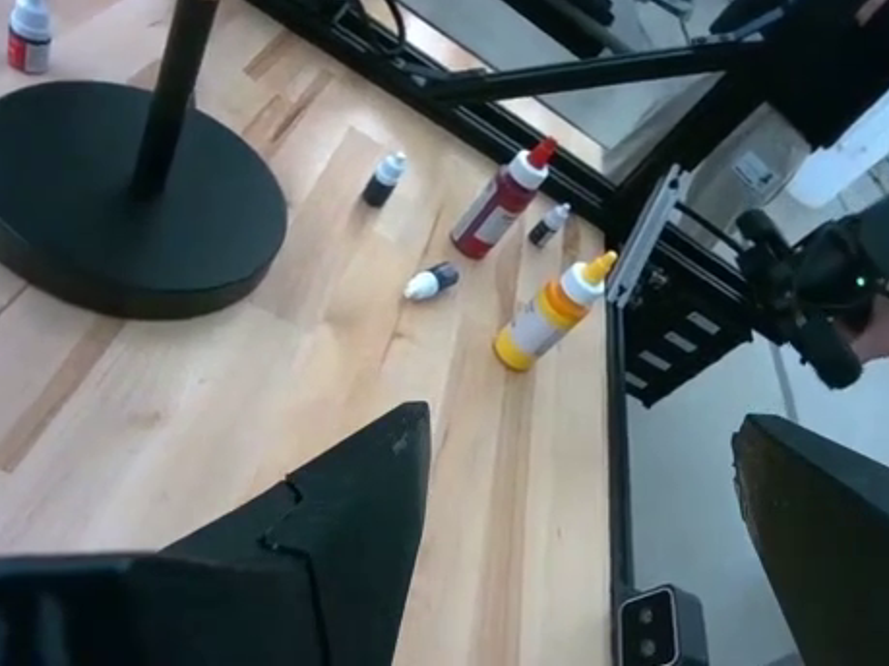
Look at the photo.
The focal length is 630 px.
Query: Moving forward 30 in along where it's aimed, does the hand stay short of the red bottle at (x=512, y=188)?
Result: no
Query: Is the closest approach of the TCP's axis to the red bottle at (x=512, y=188) within 0.5 in?
Result: no
Query: Advance the TCP 6 in along its approach direction: would it remain short of the yellow bottle at (x=568, y=297)?
Result: yes
